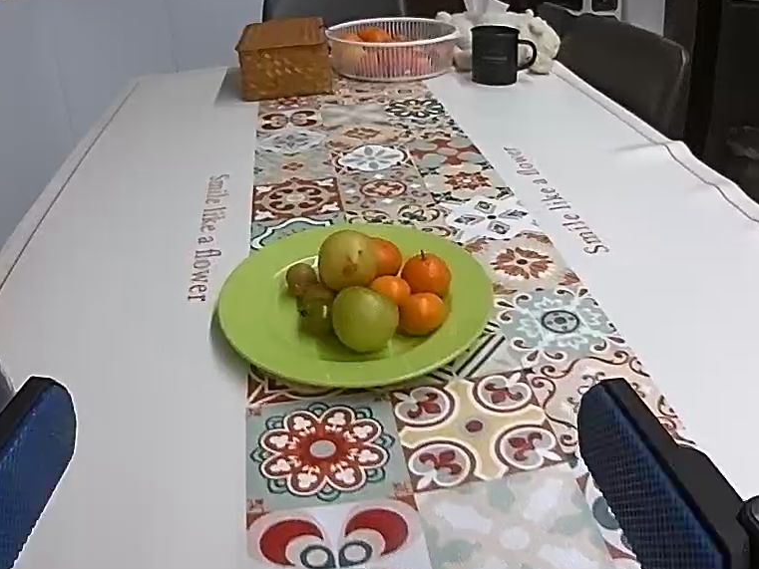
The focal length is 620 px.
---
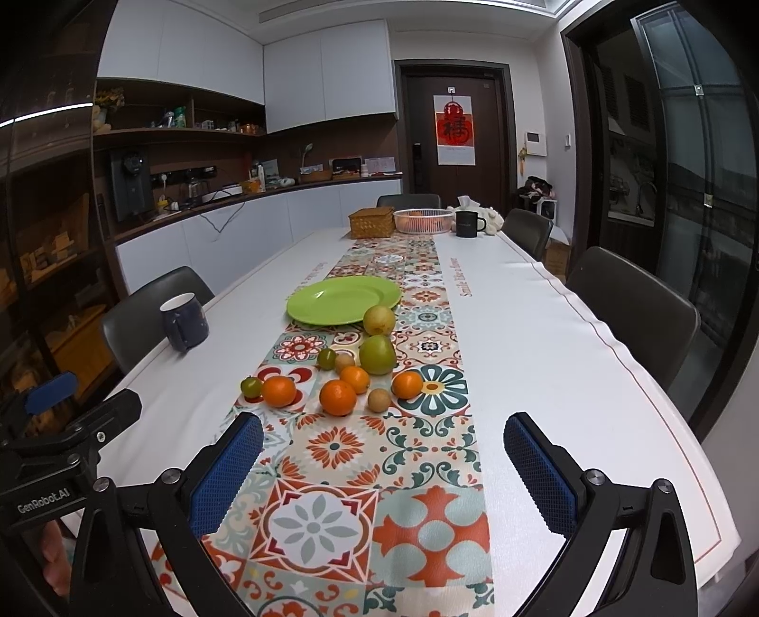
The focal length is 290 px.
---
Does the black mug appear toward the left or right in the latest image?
left
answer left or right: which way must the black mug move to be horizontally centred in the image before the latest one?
left
